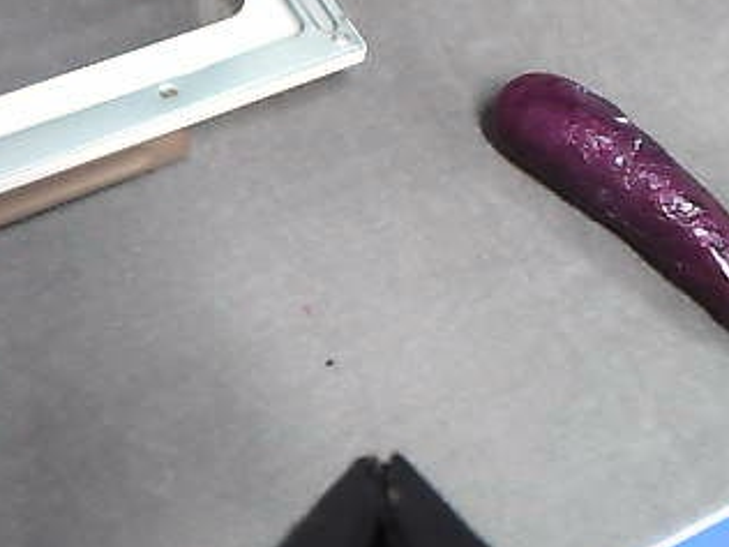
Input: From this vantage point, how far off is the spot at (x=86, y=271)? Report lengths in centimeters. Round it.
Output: Roughly 43 cm from the viewpoint.
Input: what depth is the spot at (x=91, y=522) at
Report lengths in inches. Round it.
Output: It's 15 in away.
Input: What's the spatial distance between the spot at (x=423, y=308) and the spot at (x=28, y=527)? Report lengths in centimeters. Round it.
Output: approx 18 cm
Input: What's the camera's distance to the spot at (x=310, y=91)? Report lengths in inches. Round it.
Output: Estimated at 19 in.
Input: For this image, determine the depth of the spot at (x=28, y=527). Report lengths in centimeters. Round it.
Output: I'd say 38 cm.
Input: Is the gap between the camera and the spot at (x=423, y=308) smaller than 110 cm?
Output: Yes
